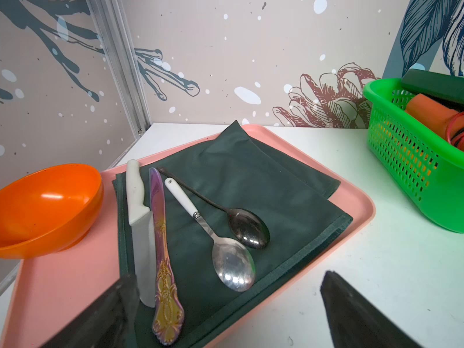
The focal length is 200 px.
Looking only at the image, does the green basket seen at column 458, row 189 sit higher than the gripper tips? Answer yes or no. Yes.
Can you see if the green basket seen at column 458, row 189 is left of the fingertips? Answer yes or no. No.
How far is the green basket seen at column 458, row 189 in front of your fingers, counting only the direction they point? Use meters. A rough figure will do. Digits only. 0.10
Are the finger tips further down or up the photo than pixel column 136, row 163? Down.
